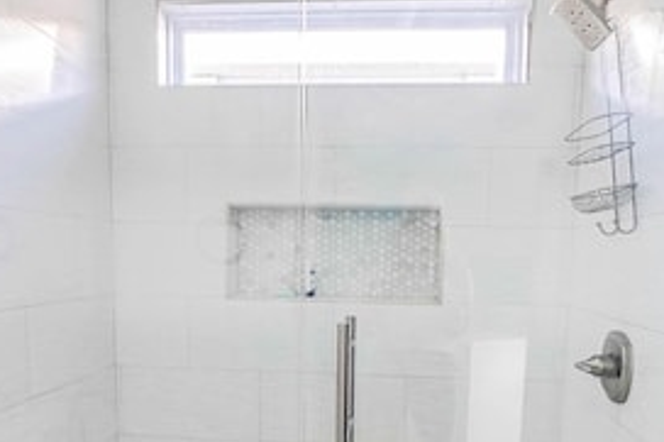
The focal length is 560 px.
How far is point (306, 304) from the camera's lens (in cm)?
189

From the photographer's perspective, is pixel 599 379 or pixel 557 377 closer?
pixel 599 379

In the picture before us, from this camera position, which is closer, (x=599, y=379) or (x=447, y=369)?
(x=599, y=379)

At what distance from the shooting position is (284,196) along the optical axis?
1923 mm

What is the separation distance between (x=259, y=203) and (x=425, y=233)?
560 mm

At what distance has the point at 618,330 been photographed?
1.42m

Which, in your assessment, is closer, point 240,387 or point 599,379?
point 599,379

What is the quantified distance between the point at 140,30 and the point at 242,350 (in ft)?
3.55

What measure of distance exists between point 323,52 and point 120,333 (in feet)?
3.74

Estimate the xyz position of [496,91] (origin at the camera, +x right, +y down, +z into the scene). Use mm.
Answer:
(524, -379, 1848)

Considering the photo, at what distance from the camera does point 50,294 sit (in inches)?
63.8

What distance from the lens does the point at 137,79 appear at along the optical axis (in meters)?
1.97

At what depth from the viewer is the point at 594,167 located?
1670mm

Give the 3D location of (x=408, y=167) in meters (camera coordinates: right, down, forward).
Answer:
(0.26, -0.15, 1.88)

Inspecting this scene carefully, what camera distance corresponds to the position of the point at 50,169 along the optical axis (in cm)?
168

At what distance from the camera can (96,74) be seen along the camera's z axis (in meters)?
1.91

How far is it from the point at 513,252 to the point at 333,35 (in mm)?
893

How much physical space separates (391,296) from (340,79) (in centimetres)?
71

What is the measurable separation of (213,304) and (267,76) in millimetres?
762

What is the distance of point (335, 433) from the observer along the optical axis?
178 cm

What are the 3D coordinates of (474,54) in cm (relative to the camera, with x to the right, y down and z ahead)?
(47, -50, 191)
